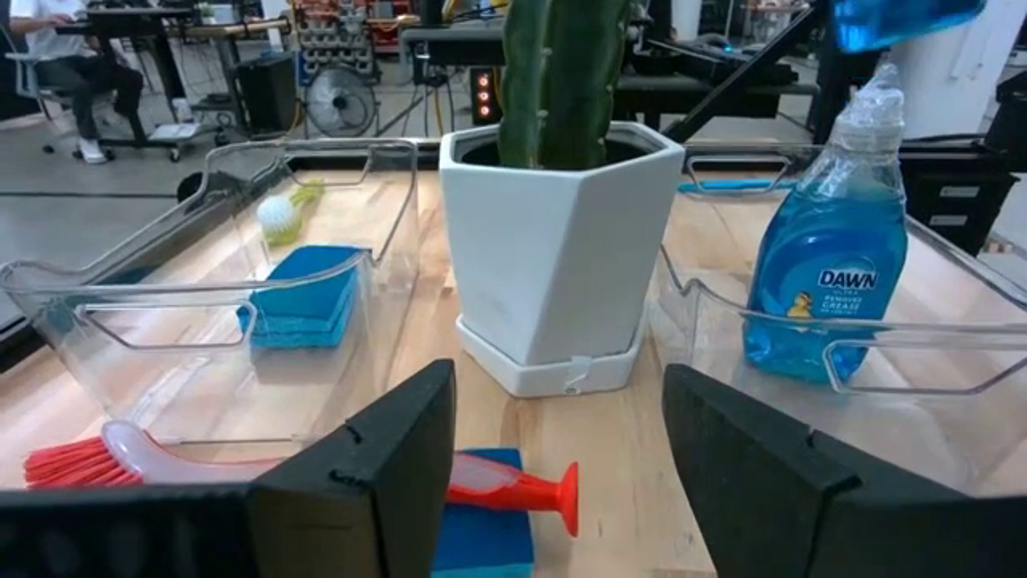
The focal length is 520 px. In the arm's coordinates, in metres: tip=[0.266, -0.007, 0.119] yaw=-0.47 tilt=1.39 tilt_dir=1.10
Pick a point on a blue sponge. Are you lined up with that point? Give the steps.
Blue sponge: at (483, 551)
Where the gripper would land if lowered straight down: below the image
Offset right in the image ≈ -0.027 m
Offset up in the image ≈ 0.050 m
Image right, in the arm's axes = (cos(yaw), sin(yaw)) = (cos(-0.47), sin(-0.47)) = (0.892, -0.453)
Image up, in the arm's axes = (-sin(yaw), cos(yaw)) = (0.453, 0.892)
Move = offset right × image right + offset up × image up = -0.027 × (0.892, -0.453) + 0.050 × (0.453, 0.892) = (-0.001, 0.057) m
Target = tip + move = (0.266, -0.007) + (-0.001, 0.057) = (0.265, 0.050) m
Distance to move = √((-0.001)² + 0.057²) = 0.057 m
Lined up (within 0.02 m)? 0.057 ≥ 0.02, so no
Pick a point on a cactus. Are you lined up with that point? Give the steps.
Cactus: at (562, 32)
Where the gripper would land if lowered straight down: below the image
Offset right in the image ≈ 0.011 m
Offset up in the image ≈ 0.183 m
Image right, in the arm's axes = (cos(yaw), sin(yaw)) = (cos(-0.47), sin(-0.47)) = (0.892, -0.453)
Image up, in the arm's axes = (-sin(yaw), cos(yaw)) = (0.453, 0.892)
Move = offset right × image right + offset up × image up = 0.011 × (0.892, -0.453) + 0.183 × (0.453, 0.892) = (0.093, 0.158) m
Target = tip + move = (0.266, -0.007) + (0.093, 0.158) = (0.359, 0.151) m
Distance to move = √(0.093² + 0.158²) = 0.183 m
Lined up (within 0.02 m)? 0.183 ≥ 0.02, so no
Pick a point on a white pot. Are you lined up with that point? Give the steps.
White pot: at (554, 230)
Where the gripper would land if lowered straight down: below the image
Offset right in the image ≈ 0.008 m
Offset up in the image ≈ 0.159 m
Image right, in the arm's axes = (cos(yaw), sin(yaw)) = (cos(-0.47), sin(-0.47)) = (0.892, -0.453)
Image up, in the arm's axes = (-sin(yaw), cos(yaw)) = (0.453, 0.892)
Move = offset right × image right + offset up × image up = 0.008 × (0.892, -0.453) + 0.159 × (0.453, 0.892) = (0.079, 0.138) m
Target = tip + move = (0.266, -0.007) + (0.079, 0.138) = (0.345, 0.131) m
Distance to move = √(0.079² + 0.138²) = 0.159 m
Lined up (within 0.02 m)? 0.159 ≥ 0.02, so no
